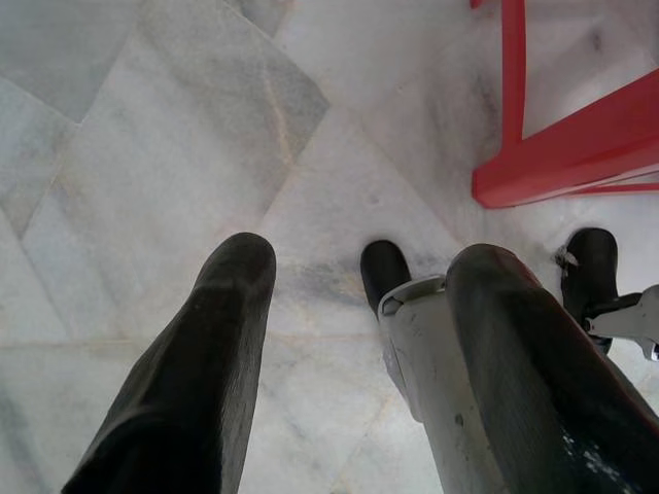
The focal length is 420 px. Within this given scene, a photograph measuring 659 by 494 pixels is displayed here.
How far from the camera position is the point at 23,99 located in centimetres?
65.7

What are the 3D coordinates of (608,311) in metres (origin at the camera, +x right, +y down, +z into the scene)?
(0.345, 0.080, 0.519)

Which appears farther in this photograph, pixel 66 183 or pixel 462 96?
pixel 66 183

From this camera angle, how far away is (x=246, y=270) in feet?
0.28

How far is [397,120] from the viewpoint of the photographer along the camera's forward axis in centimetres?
61.9

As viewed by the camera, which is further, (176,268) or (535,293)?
(176,268)

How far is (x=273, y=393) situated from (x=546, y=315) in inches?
25.85

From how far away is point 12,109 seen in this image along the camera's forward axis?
66.0cm

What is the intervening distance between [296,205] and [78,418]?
0.52m

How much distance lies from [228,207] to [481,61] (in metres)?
0.43

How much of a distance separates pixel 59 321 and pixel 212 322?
770 mm

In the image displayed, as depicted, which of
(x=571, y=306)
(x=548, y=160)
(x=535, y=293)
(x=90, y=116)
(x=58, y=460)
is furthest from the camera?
(x=58, y=460)

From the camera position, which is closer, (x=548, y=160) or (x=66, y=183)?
(x=548, y=160)

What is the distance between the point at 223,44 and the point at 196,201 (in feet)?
0.79

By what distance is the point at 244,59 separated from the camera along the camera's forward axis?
627mm

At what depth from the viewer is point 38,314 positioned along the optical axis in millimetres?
692

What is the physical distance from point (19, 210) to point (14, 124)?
0.452 ft

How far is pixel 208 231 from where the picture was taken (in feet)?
2.15

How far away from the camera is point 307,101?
0.62m

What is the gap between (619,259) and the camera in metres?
0.62

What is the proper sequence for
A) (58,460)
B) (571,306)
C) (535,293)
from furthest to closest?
(58,460), (571,306), (535,293)

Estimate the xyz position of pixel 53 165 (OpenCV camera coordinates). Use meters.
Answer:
(-0.448, -0.132, 0.664)

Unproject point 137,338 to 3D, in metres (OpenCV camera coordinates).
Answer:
(-0.321, 0.149, 0.685)
